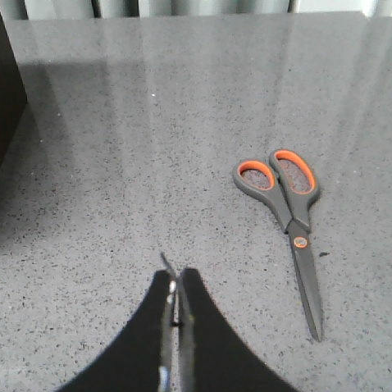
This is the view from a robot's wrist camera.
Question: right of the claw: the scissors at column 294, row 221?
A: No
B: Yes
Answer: B

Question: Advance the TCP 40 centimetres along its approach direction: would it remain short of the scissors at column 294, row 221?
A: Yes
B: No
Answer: B

